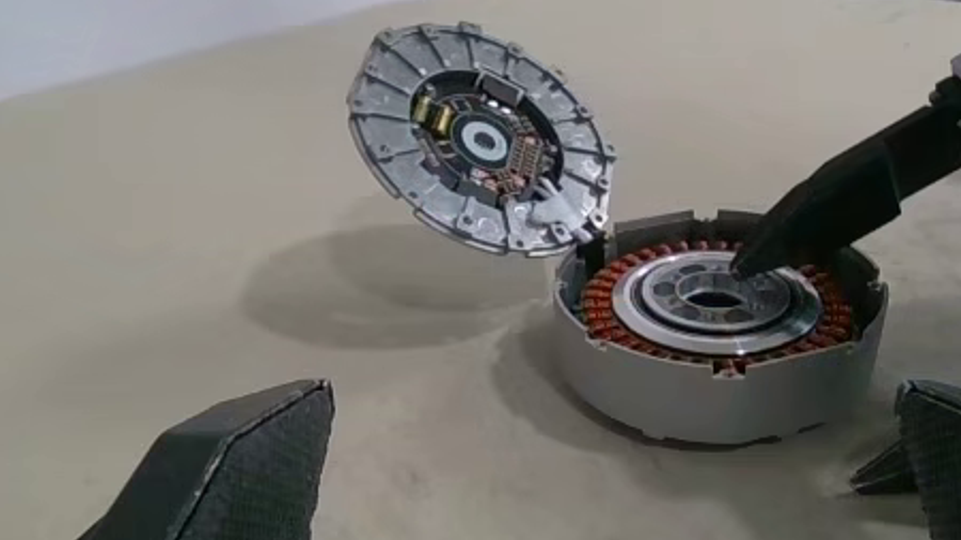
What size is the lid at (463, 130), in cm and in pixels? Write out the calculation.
Actual span ≈ 8.7 cm
Edges: (355, 79), (607, 199)
Span in the image = √((607 - 355)² + (199 - 79)²) = 279 px
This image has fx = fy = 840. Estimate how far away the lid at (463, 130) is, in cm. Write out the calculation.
Depth = focal length · actual span / span in the image = 840 · 8.7 / 279 = 26.2 cm
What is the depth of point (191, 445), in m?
0.075
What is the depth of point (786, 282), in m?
0.242
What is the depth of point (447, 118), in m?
0.265
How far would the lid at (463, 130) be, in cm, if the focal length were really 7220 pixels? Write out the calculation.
Depth = focal length · actual span / span in the image = 7220 · 8.7 / 279 = 225.1 cm
